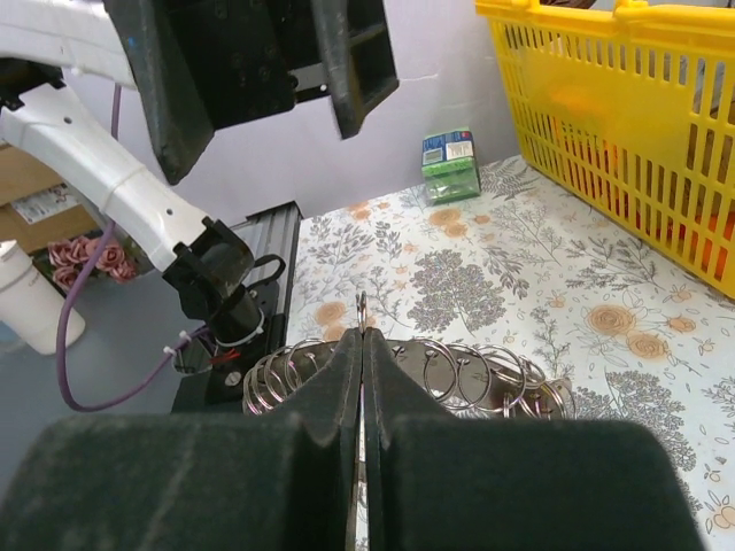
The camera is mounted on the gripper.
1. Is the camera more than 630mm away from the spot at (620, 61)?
no
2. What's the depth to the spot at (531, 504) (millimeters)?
30mm
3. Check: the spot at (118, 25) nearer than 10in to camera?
yes
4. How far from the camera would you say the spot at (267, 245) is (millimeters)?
735mm
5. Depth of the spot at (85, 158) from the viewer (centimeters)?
41.6cm
